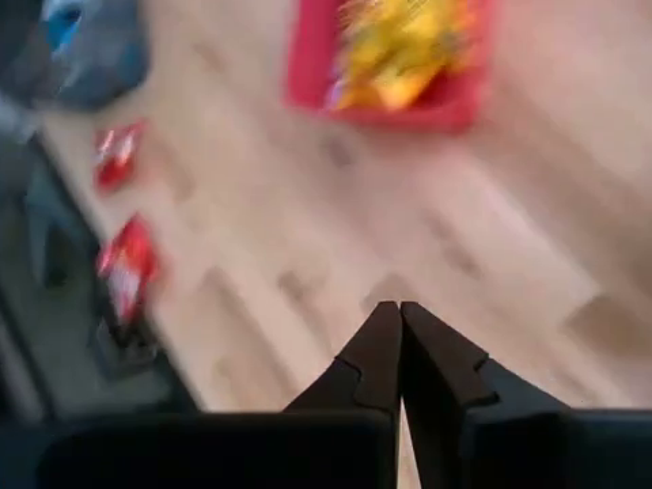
Prompt: Which lies at a shorter distance from the camera: the point at (273, 264) or the point at (563, 41)?
Response: Of the point at (563, 41) and the point at (273, 264), the one nearer the lens is the point at (563, 41).

Prompt: Which lies at a shorter distance from the camera: the point at (219, 56) or the point at (68, 268)?
Response: Of the point at (68, 268) and the point at (219, 56), the one nearer the lens is the point at (219, 56).

Prompt: Which lies at a shorter distance from the camera: the point at (101, 148) or the point at (11, 260)?
Response: Of the point at (11, 260) and the point at (101, 148), the one nearer the lens is the point at (101, 148).

